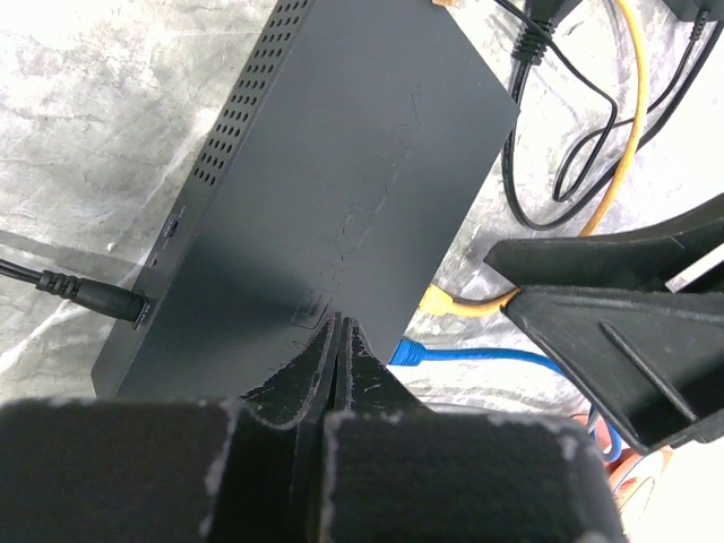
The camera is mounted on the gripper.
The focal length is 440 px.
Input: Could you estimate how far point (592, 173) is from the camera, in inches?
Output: About 11.2 inches.
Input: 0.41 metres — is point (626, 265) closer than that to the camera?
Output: Yes.
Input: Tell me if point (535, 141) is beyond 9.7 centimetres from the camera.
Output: Yes.
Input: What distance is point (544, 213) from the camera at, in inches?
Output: It's 10.5 inches away.
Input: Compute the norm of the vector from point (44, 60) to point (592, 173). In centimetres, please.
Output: Close to 28.8 centimetres.
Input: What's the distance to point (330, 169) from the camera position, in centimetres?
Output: It's roughly 13.8 centimetres from the lens.
